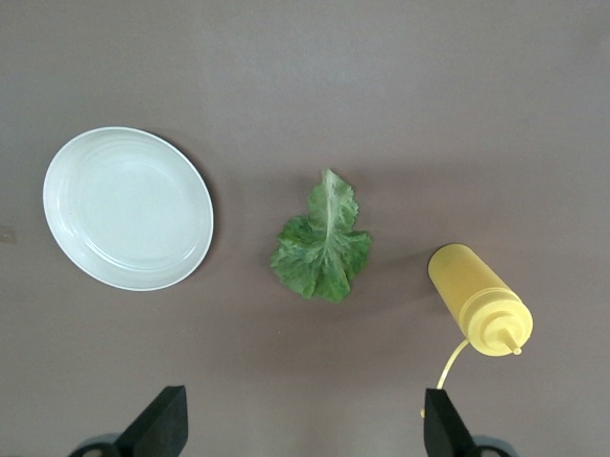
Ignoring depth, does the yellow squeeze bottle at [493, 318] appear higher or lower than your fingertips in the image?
higher
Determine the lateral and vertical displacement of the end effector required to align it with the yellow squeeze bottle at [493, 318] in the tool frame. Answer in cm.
right: 15.5 centimetres; down: 2.4 centimetres
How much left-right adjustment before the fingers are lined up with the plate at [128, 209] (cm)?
left: 24.0 centimetres
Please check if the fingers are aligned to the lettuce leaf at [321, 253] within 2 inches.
yes
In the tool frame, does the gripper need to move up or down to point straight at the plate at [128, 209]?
up
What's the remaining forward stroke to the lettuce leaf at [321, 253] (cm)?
34.5 centimetres
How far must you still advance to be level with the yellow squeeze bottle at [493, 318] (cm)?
20.0 centimetres
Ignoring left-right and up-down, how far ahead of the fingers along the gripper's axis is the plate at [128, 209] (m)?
0.341 metres
